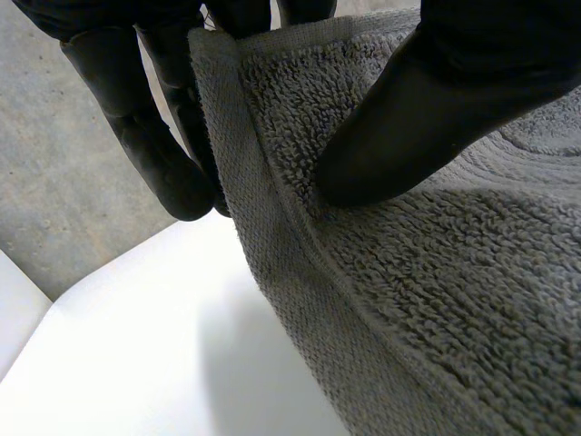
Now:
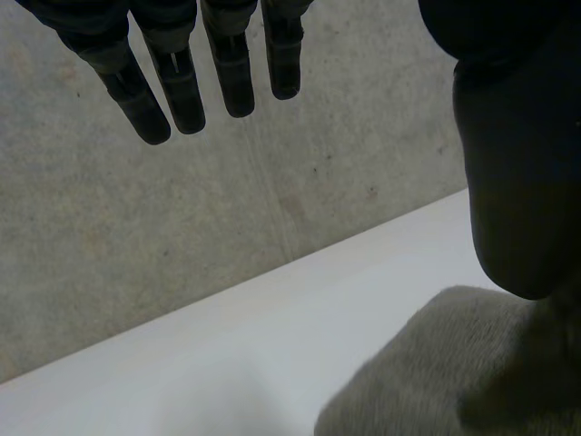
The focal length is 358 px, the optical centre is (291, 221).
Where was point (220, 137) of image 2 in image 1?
out of view
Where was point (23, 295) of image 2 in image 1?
[94, 166]
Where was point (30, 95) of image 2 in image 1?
out of view
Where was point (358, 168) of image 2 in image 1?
out of view
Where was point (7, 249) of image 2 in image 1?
[61, 110]
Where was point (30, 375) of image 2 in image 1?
[127, 253]
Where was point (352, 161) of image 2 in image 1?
out of view
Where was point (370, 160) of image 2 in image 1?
out of view
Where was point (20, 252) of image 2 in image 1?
[76, 113]
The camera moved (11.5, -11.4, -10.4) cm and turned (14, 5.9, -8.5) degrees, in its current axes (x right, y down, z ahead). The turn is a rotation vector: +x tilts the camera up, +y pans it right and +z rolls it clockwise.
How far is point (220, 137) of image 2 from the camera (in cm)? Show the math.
In image 1: out of view, so can't triangulate
Depth ~ 61.8 cm
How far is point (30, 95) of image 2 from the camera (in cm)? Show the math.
In image 1: out of view, so can't triangulate
Depth ~ 51.1 cm
